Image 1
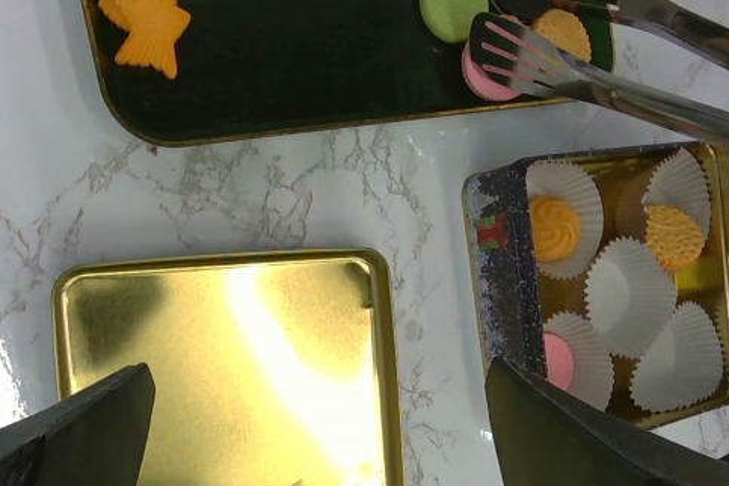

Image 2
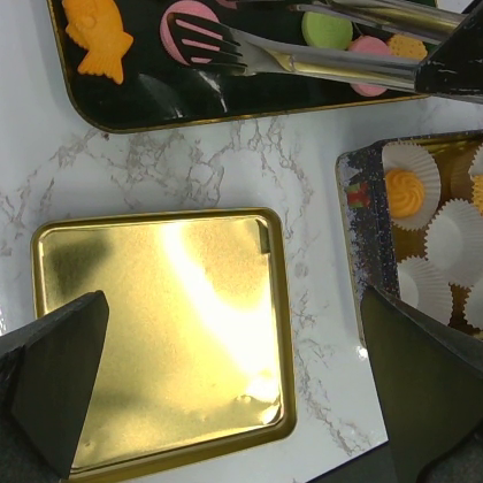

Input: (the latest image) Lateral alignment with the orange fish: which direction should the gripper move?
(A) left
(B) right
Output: A
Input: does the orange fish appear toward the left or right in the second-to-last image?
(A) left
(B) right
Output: A
